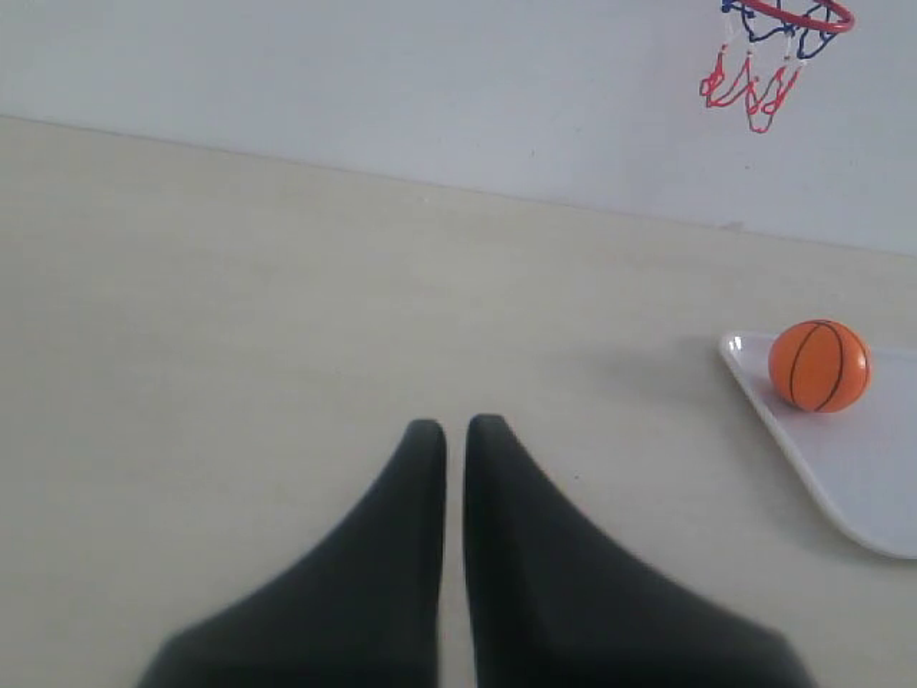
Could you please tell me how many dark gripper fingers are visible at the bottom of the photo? Two gripper fingers
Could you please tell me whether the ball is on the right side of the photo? Yes, the ball is on the right side of the photo.
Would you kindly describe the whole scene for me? A dark gripper reaches over a pale, mostly empty tabletop with a light wall behind it. On the right, an orange ball with black lines sits in a shallow whitish tray. Above it, near the top of the photo, is part of a red hoop with a red, white and blue net.
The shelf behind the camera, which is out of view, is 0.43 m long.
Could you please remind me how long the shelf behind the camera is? 0.43 m
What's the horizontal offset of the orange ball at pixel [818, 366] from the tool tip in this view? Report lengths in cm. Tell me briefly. My estimate is 23 centimeters right.
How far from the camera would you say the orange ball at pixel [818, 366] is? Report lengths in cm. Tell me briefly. The orange ball at pixel [818, 366] sits about 45 centimeters away.
